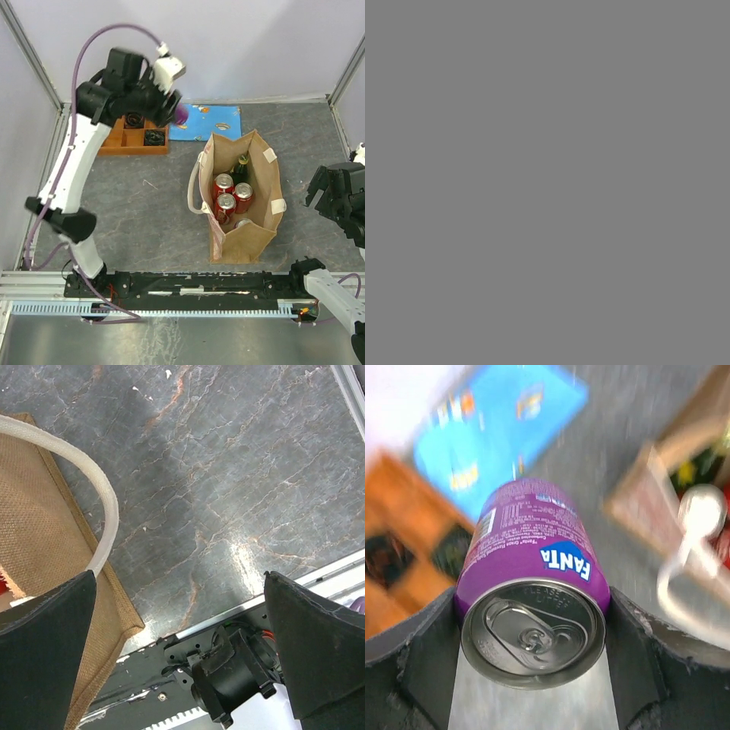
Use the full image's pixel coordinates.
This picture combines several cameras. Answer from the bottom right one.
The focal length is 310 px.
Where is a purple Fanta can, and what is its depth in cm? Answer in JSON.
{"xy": [532, 585], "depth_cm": 10.0}
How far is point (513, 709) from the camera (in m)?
0.493
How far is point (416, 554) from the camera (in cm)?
48.9
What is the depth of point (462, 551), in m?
0.458
